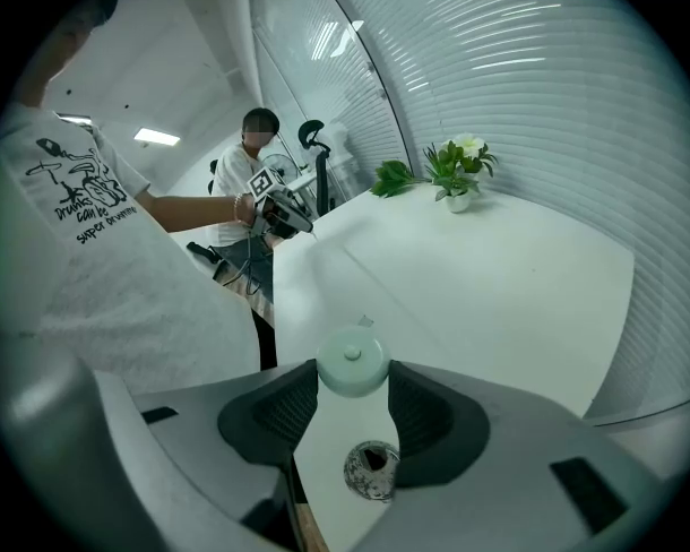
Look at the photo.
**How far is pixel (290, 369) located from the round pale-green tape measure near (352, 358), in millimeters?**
around 36 mm

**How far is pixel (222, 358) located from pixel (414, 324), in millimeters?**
around 273 mm

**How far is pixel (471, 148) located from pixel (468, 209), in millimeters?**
around 135 mm

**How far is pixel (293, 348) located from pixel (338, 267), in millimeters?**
around 195 mm

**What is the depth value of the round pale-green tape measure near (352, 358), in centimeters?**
around 9.5 cm

